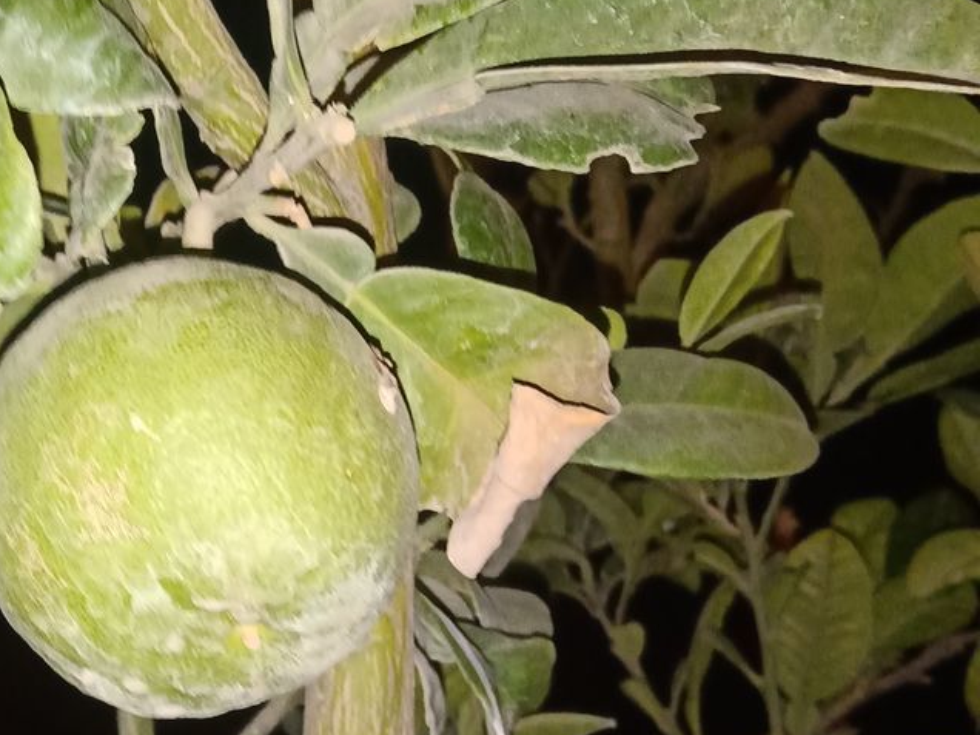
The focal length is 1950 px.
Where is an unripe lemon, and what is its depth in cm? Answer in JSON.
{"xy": [191, 487], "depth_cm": 26.9}
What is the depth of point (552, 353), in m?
0.264
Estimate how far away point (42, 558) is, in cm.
27.8
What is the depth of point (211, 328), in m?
0.268
